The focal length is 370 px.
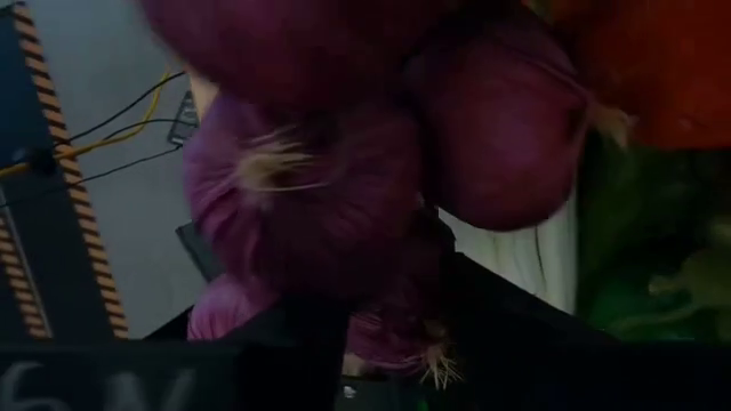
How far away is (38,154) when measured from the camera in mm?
1482

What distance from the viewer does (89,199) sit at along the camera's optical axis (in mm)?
1457

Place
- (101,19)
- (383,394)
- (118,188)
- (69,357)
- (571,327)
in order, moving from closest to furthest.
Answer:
(69,357) < (571,327) < (383,394) < (101,19) < (118,188)

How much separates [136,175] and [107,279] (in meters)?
0.473

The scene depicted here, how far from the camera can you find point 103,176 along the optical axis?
4.644 ft

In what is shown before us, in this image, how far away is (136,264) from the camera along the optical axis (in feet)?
4.827

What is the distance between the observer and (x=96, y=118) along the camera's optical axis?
137.1 centimetres

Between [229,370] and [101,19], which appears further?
[101,19]

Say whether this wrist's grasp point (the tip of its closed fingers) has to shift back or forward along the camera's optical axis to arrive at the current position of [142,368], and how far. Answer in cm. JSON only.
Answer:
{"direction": "back", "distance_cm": 7.6}

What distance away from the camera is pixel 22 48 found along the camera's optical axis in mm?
1373

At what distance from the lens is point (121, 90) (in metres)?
1.307

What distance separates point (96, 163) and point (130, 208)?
22.1 centimetres

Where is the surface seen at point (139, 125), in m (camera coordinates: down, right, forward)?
(-0.304, -0.825, 1.327)

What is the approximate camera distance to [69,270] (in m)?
1.482

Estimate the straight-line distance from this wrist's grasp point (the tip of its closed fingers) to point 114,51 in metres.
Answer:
1.571

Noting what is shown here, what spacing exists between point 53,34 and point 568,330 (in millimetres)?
1848

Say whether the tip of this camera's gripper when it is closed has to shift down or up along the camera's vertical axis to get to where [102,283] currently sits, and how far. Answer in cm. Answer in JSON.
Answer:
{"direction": "down", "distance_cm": 28.3}

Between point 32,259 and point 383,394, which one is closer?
point 383,394

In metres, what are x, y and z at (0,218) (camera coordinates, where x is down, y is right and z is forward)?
(0.039, -1.489, 1.485)

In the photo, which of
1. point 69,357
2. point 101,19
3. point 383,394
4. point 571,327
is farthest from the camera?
point 101,19

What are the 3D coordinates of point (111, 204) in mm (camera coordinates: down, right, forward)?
(-16, -1004, 1434)

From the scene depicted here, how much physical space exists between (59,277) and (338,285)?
6.291ft

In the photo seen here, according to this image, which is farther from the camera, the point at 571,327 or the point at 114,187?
the point at 114,187

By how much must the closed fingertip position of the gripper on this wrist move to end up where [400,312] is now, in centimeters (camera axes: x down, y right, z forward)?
(0.7, -0.2, -1.7)

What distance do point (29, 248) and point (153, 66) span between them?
38.31 inches

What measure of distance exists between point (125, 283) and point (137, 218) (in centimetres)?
31.1

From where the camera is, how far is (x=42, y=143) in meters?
1.464
